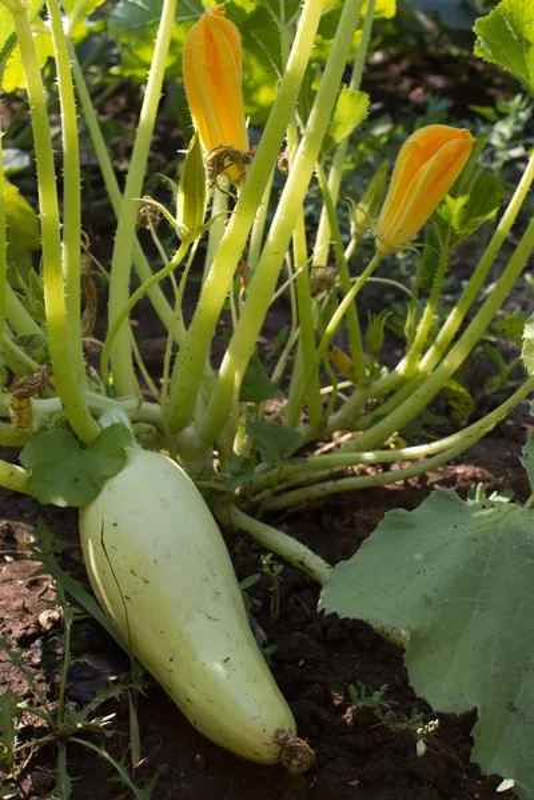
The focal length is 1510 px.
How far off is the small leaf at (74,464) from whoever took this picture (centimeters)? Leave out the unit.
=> 99.5
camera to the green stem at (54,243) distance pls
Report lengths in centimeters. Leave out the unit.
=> 94.2
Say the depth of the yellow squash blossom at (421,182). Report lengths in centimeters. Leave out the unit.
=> 105.0
